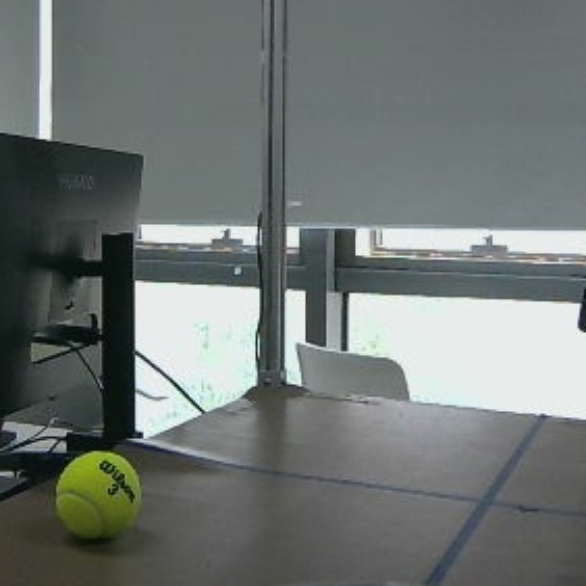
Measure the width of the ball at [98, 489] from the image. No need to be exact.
Approx. 7 centimeters.
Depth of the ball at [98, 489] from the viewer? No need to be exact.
Approx. 77 centimeters.
